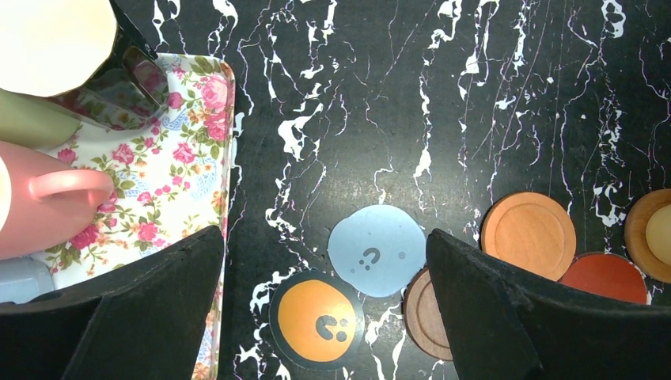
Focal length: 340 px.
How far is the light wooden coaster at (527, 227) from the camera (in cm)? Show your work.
True size ≈ 8.9 cm
Edges: (488, 213), (575, 248)
Size in the image = √((575 − 488)² + (248 − 213)²) = 94 px
Distance = focal length × true size ÷ size in the image = 340 × 8.9 ÷ 94 = 32.2 cm
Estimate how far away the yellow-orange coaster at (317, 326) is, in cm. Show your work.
True size ≈ 8.7 cm
Edges: (270, 304), (361, 337)
Size in the image = √((361 − 270)² + (337 − 304)²) = 97 px
Distance = focal length × true size ÷ size in the image = 340 × 8.7 ÷ 97 = 30.5 cm
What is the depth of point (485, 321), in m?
0.09
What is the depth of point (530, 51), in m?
0.34
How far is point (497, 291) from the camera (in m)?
0.09
